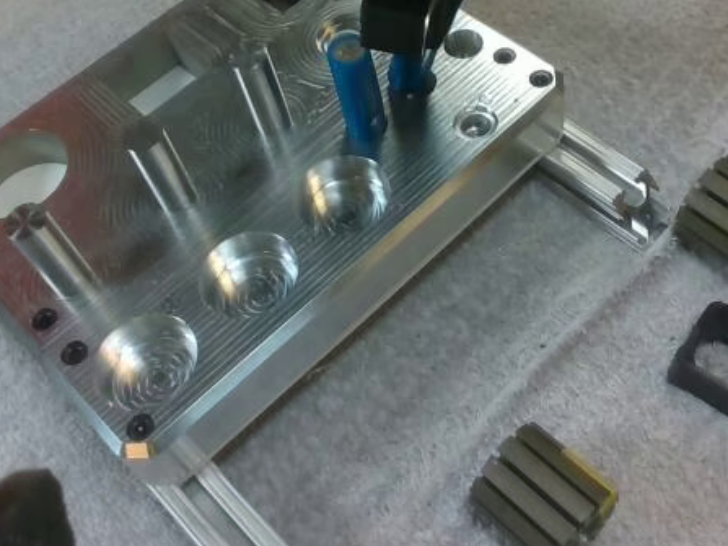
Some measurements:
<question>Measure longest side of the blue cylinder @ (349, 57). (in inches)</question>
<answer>2</answer>
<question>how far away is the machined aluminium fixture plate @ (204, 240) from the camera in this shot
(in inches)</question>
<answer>16</answer>
